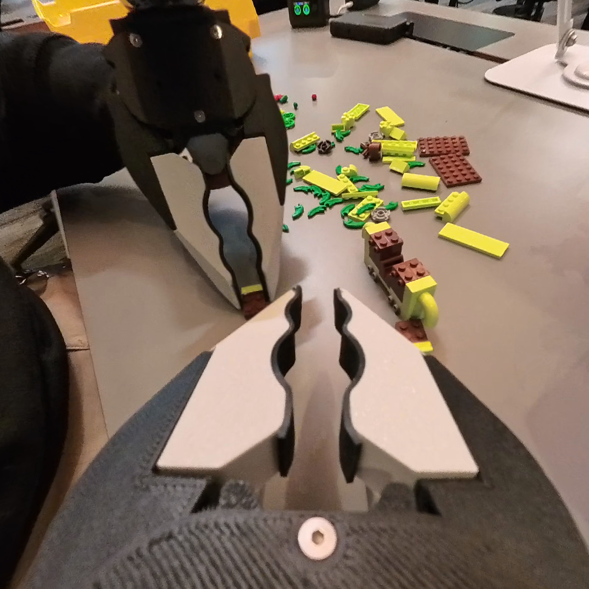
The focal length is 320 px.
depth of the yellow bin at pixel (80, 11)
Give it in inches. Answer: Estimated at 18.2 inches.
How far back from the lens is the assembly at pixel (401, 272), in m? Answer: Its depth is about 0.187 meters.
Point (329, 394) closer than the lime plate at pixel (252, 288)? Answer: yes
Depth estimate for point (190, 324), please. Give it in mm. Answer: About 229 millimeters.
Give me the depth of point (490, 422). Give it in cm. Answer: I'd estimate 6.8 centimeters.
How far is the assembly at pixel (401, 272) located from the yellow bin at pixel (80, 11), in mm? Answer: It comes to 555 millimeters.
